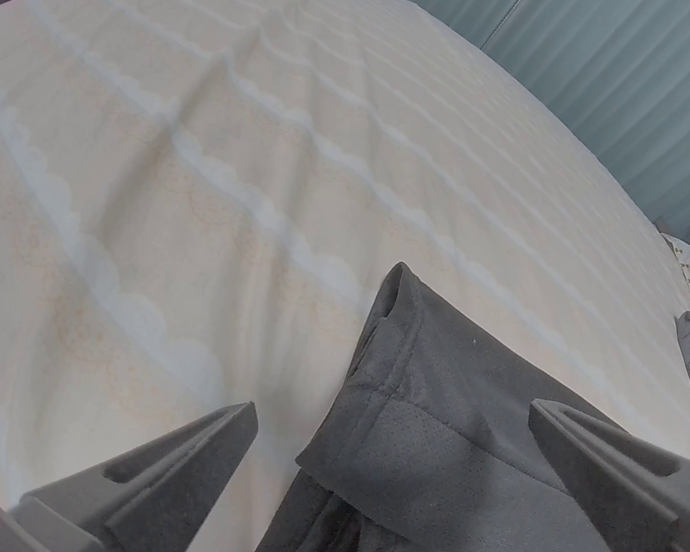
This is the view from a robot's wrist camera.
Estimate the camera's range to the point at x=244, y=299.
Answer: around 123 mm
How far apart, point to point, are the point at x=523, y=320 and the point at x=277, y=244?
Answer: around 173 mm
Between the point at x=614, y=175 and the point at x=234, y=439, how far is it?
Answer: around 1782 mm
Find out if the point at x=277, y=244 is farther than 90 mm from the camera
(yes/no)
Answer: yes
how far is it the point at x=436, y=151 to the point at x=375, y=271
Answer: around 161 mm
Which object lies further away from the lens, the point at x=436, y=151 or the point at x=234, y=439?
Answer: the point at x=436, y=151
